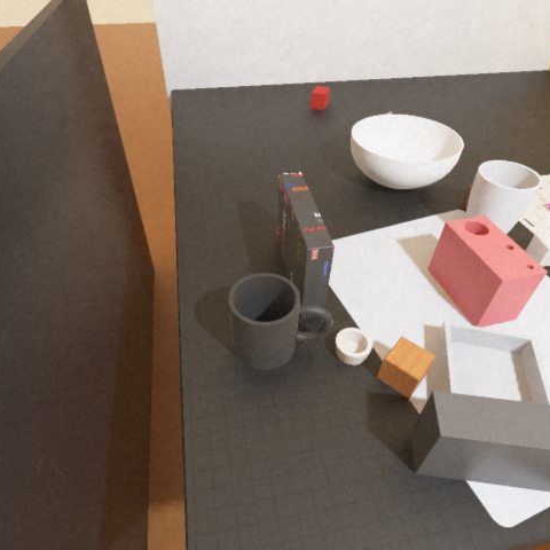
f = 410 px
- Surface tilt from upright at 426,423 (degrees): 0 deg
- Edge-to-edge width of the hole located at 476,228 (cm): 2.8 centimeters
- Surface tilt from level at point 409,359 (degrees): 0 deg
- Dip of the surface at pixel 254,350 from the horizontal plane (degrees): 89 deg
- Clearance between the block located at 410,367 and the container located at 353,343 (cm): 1.9 centimeters
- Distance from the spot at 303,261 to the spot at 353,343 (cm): 10.8 centimeters
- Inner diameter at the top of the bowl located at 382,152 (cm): 17.2 centimeters
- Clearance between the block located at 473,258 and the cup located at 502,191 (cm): 4.3 centimeters
